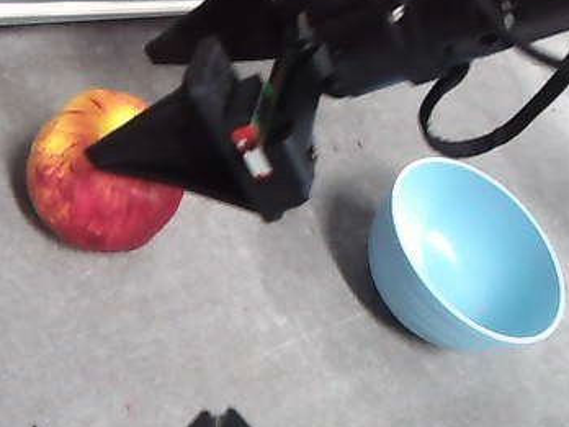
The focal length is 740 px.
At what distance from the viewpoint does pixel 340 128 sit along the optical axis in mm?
531

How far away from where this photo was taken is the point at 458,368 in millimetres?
460

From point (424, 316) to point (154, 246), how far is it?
0.150m

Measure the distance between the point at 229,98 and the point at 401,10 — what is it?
2.81 inches

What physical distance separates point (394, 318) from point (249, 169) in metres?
0.199

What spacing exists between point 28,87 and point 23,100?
0.010 meters

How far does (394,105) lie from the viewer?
580 millimetres

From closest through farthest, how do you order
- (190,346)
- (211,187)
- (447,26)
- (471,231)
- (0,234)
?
(447,26)
(211,187)
(0,234)
(190,346)
(471,231)

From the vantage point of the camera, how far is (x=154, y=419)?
336mm

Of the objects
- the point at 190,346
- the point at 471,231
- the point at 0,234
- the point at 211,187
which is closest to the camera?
the point at 211,187

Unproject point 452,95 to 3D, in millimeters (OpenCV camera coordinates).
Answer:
(136, -96, 628)

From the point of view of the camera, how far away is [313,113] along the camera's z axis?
304 millimetres

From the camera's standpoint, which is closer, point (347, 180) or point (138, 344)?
point (138, 344)

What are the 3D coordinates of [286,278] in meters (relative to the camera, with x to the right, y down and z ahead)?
(0.001, 0.038, 0.428)

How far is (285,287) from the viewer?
1.390 feet

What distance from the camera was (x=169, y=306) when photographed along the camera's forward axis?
1.228 feet

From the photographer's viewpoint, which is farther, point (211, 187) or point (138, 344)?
point (138, 344)

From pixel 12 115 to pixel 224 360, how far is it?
17.2cm

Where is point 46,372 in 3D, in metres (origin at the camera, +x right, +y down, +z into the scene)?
(-0.106, 0.071, 0.322)

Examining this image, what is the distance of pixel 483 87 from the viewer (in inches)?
25.98

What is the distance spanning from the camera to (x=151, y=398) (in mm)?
341

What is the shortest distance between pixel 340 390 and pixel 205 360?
0.267 feet

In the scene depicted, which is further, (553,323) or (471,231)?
(471,231)
